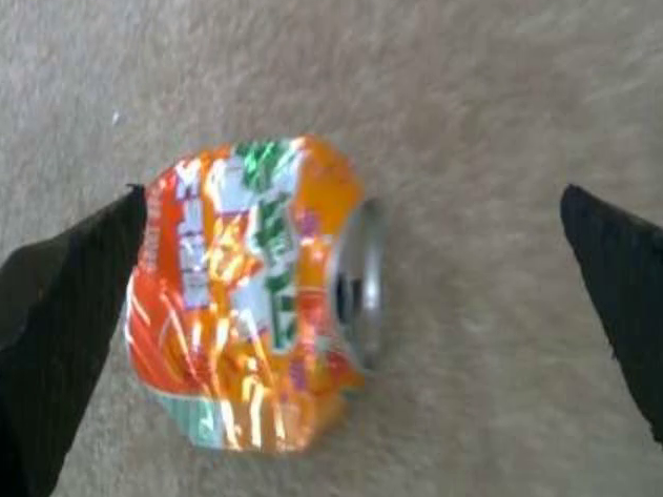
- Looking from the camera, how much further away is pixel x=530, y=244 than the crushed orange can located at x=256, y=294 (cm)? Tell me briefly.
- Around 3.2 cm deeper.
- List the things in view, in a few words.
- Crushed can, carpet-like surface, two dark gripper fingers
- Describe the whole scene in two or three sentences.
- A crumpled, shiny can with orange, red, green and white printing lies on its side on a plain brownish-grey surface that looks like carpet. Dark gripper fingers reach in from the left and right edges, with the can close to the left one. Nothing else is on the surface around it.
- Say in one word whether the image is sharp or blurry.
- Blurry
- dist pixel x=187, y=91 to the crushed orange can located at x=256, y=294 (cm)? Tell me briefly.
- About 15.0 cm.
